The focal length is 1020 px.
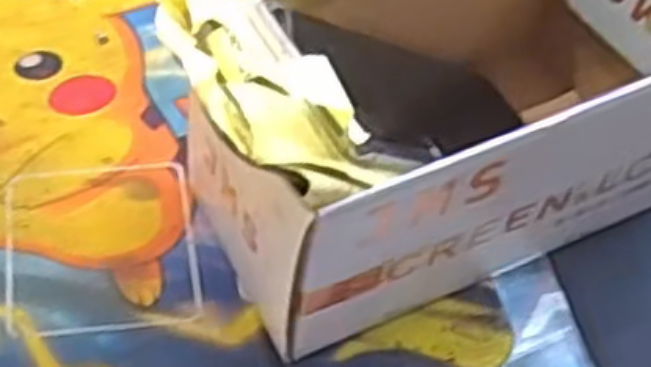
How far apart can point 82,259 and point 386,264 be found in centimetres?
12.4

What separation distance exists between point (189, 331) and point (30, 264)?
6.9 cm

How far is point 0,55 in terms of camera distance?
46.0 centimetres

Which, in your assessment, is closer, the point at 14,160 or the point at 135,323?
the point at 135,323

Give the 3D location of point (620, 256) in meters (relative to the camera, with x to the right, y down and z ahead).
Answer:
(0.116, 0.029, 0.430)

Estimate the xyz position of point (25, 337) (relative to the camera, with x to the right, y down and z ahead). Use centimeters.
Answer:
(-11.2, 5.8, 37.5)

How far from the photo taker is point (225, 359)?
1.245 ft

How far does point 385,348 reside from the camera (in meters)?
0.392

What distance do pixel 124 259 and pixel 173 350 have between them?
4.5 centimetres

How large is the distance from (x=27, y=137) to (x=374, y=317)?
0.171 meters

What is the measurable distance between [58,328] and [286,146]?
0.457ft

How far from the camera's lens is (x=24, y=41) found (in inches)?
18.38

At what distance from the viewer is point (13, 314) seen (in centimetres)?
38.0

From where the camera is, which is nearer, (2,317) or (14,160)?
(2,317)

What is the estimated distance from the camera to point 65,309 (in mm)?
385

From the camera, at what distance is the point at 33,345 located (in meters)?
0.374

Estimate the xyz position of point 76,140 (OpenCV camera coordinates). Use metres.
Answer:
(-0.109, -0.019, 0.436)

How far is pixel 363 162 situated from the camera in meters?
0.319

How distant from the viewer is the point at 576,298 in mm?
414

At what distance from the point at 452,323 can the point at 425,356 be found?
0.059ft
